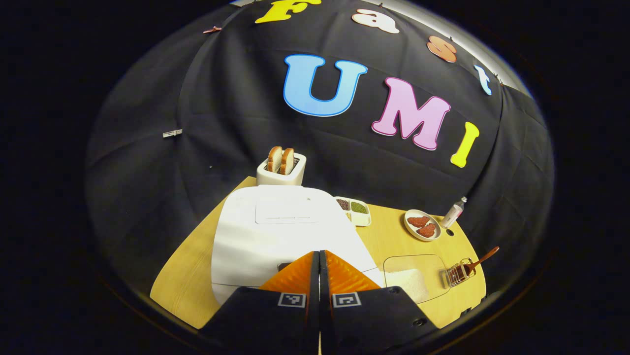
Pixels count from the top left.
point column 196, row 232 depth value: 13.3 in
point column 307, row 174 observed depth: 27.5 in
point column 449, row 191/the white rice cooker at pixel column 275, row 231 closer to camera: the white rice cooker at pixel column 275, row 231
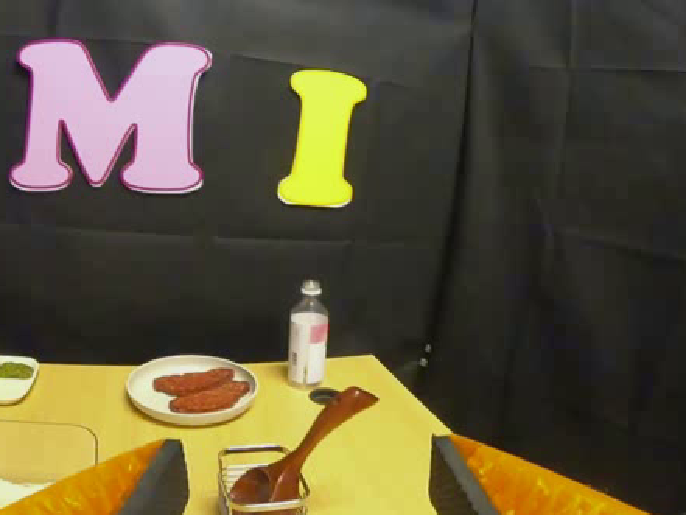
point column 419, row 24 depth value: 40.1 in
point column 277, row 358 observed depth: 41.0 in
the plate at pixel column 192, row 389/the wooden spoon at pixel column 305, row 445 closer to camera: the wooden spoon
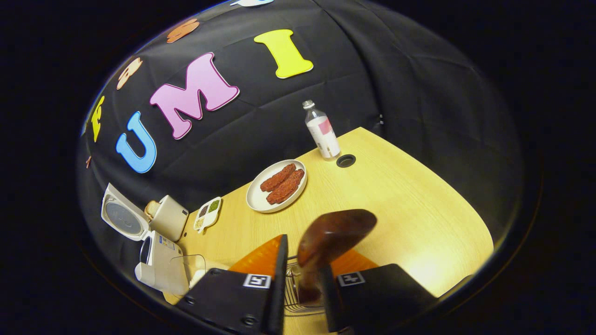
the wooden spoon at pixel column 333, row 239 depth value: 2.5 in
point column 338, row 141 observed depth: 18.9 in
point column 291, row 149/point column 381, row 215 closer to camera: point column 381, row 215
